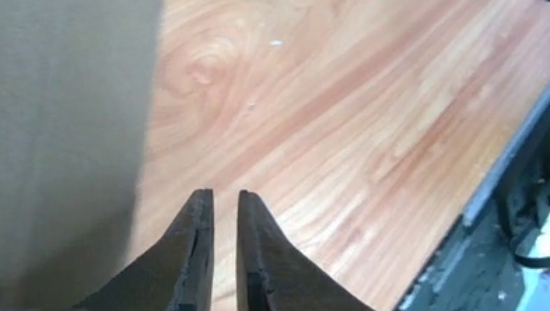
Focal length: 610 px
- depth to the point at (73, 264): 168 mm
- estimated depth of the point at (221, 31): 208 mm
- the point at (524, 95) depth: 463 mm
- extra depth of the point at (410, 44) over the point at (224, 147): 105 mm
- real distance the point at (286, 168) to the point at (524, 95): 289 mm
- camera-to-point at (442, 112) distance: 355 mm
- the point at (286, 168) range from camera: 243 mm
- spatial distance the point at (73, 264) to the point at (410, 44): 216 mm
